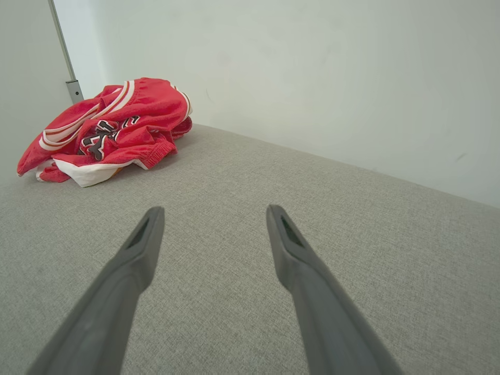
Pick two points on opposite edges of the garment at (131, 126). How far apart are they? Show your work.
True span ≈ 25.9 cm
Opposite edges: (20, 158), (191, 109)
Span in the image = sqrt((191 - 20)^2 + (158 - 109)^2) = 178 px
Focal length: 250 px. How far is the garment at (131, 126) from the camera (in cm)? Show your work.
Depth = focal length * true span / span in the image = 250 * 25.9 / 178 = 36.4 cm
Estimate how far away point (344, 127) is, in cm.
52.1
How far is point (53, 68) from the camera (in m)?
0.867
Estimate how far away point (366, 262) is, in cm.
20.7
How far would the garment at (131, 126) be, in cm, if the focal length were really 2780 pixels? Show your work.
Depth = focal length * true span / span in the image = 2780 * 25.9 / 178 = 404.5 cm
